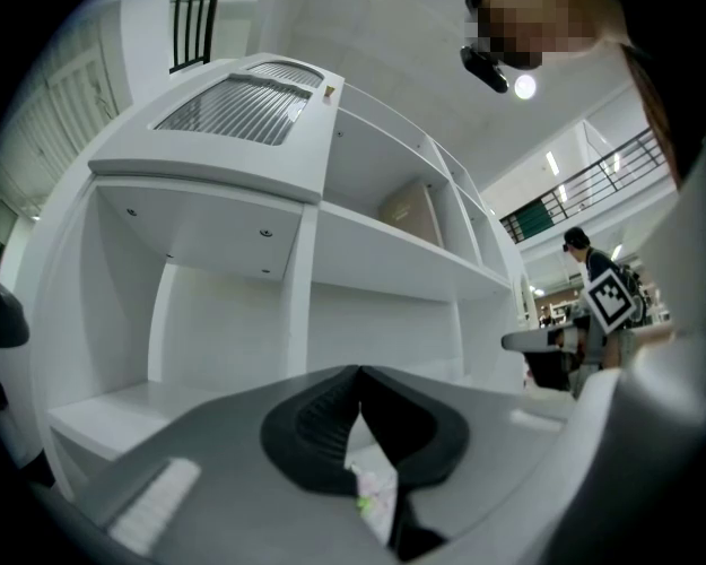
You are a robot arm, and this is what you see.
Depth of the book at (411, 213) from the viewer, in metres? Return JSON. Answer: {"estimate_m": 0.454}
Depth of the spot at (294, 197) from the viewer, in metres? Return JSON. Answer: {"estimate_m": 0.164}
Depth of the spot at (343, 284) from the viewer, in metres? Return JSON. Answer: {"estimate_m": 0.431}
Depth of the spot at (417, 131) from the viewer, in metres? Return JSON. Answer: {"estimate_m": 0.555}
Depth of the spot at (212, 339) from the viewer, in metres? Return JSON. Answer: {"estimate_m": 0.284}
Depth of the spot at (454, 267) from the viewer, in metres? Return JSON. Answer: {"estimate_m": 0.336}
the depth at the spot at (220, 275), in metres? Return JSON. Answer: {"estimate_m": 0.324}
